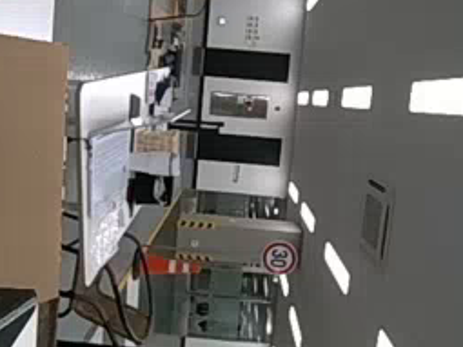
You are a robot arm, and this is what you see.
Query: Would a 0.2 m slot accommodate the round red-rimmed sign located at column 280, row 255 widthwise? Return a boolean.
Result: false
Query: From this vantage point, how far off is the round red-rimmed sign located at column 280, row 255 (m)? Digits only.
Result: 5.001
